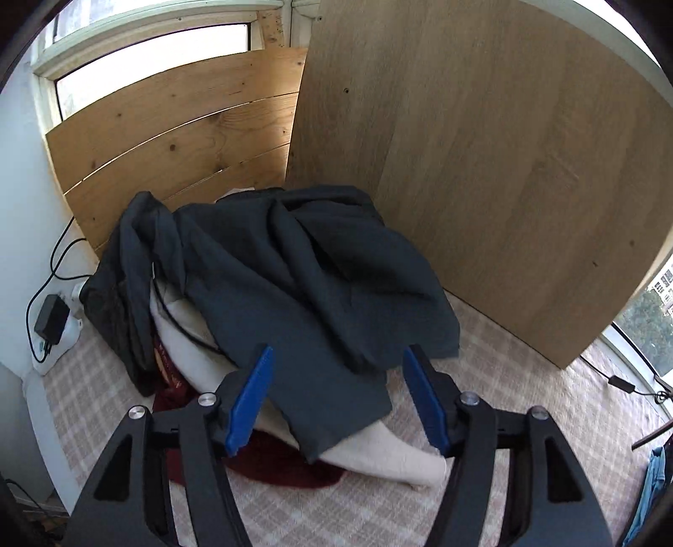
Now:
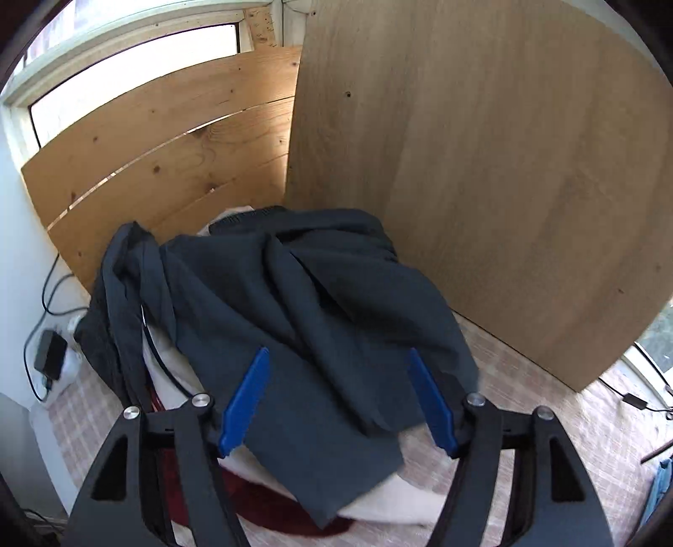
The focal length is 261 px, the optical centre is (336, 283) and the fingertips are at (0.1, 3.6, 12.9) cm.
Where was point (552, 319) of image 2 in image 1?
[530, 292]
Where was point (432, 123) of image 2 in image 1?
[418, 115]
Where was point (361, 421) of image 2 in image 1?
[352, 359]
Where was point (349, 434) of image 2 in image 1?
[340, 369]
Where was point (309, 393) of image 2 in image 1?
[305, 332]
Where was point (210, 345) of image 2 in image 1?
[217, 292]
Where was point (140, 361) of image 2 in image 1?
[147, 313]
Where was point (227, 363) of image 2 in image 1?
[233, 306]
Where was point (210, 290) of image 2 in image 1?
[220, 245]
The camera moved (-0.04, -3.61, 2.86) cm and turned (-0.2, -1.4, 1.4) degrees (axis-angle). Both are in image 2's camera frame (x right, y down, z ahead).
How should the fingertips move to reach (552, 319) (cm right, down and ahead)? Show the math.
Match in image 1: (530, 292)
Lens distortion: too large to triangulate
Depth ~ 21.6 cm
Right of the camera ~ 24.2 cm
Down from the camera ~ 4.1 cm
From the fingertips = (right, down, depth) - fingertips = (24.2, 4.1, 21.6) - (0.1, 3.6, 12.9) = (24.1, 0.5, 8.7) cm
Between the fingers? no
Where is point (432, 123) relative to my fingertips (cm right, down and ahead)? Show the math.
Match in image 1: (418, 115)
Lens distortion: too large to triangulate
Depth ~ 20.7 cm
Right of the camera ~ 9.4 cm
Down from the camera ~ -15.6 cm
From the fingertips = (right, down, depth) - fingertips = (9.4, -15.6, 20.7) - (0.1, 3.6, 12.9) = (9.3, -19.2, 7.8) cm
Between the fingers? no
